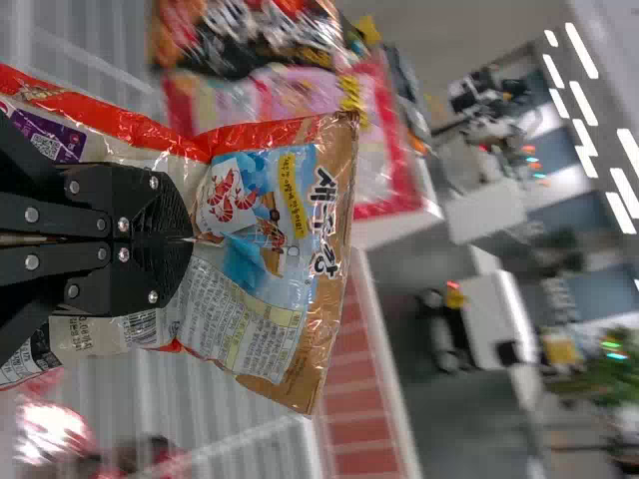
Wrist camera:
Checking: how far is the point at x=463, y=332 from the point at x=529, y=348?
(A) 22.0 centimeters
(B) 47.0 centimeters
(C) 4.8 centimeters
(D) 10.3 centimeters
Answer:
B
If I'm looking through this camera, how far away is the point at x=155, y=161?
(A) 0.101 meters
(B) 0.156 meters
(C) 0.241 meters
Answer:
B
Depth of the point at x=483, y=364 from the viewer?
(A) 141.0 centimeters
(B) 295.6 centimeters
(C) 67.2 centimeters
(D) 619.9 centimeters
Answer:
B
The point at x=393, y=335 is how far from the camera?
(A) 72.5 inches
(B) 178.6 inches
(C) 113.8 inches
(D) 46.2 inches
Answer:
C
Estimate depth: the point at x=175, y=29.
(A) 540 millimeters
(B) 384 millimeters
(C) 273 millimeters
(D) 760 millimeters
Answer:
B
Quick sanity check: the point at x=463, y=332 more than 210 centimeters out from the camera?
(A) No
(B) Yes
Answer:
B
